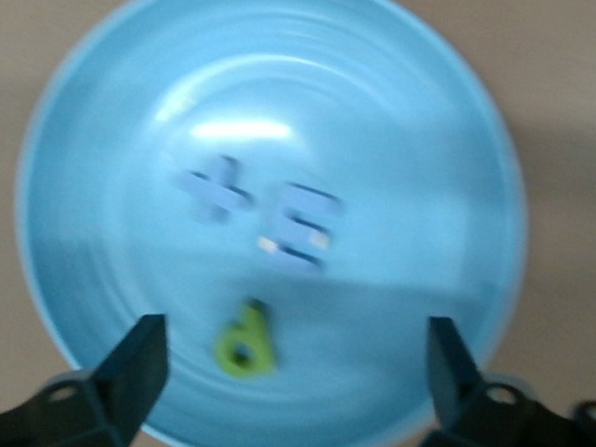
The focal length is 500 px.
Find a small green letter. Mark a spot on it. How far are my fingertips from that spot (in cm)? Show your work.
Where the fingertips would meet: pixel (296, 348), depth ≈ 16.4 cm
Small green letter: pixel (245, 339), depth ≈ 21.3 cm
Forward = object depth - fingertip depth = 21.3 - 16.4 = 4.9 cm
Right of the fingertips ≈ -2.5 cm
Down from the fingertips ≈ 1.5 cm
Total distance = sqrt(forward^2 + right^2 + down^2) = sqrt(4.9^2 + (-2.5)^2 + 1.5^2) = 5.7 cm
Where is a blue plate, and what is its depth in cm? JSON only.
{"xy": [464, 94], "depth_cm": 18.7}
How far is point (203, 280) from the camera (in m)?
0.218
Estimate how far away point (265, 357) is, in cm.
21.3
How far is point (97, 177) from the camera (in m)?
0.211
